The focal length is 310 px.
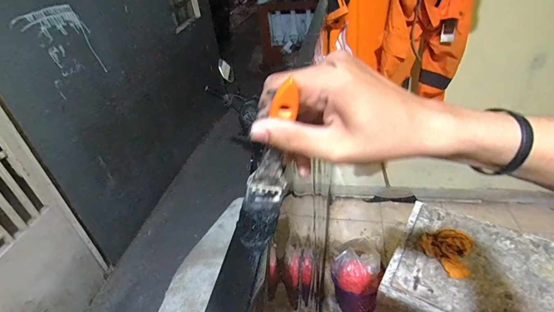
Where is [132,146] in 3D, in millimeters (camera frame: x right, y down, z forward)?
(-1002, -64, 2176)

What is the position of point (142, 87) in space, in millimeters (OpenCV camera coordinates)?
(-953, -489, 2221)

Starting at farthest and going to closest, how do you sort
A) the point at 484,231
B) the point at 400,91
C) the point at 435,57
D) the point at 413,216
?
the point at 435,57 → the point at 413,216 → the point at 484,231 → the point at 400,91

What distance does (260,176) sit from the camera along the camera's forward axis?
0.28 meters

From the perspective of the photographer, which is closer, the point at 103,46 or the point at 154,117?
the point at 103,46

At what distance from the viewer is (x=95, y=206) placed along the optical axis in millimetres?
1931

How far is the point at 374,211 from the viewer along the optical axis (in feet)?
6.93

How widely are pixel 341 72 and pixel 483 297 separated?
839 mm

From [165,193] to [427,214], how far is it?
1.91 meters

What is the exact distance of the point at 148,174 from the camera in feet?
7.52

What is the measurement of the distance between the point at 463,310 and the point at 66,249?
1.81 metres

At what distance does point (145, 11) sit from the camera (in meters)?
2.23

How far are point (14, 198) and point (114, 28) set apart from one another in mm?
1160

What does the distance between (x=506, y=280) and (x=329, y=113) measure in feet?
2.85

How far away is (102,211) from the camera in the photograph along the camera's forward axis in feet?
6.44

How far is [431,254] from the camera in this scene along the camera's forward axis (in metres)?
0.88

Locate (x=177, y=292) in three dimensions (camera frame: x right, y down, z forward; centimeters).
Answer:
(-30.1, 41.4, 95.1)

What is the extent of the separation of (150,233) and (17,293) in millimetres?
808

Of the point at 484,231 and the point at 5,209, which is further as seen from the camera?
the point at 5,209

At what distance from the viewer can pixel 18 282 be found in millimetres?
1410

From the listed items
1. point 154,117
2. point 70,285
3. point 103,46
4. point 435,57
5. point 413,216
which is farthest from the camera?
point 154,117

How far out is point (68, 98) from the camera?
5.461 feet

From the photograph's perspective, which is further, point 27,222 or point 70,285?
point 70,285
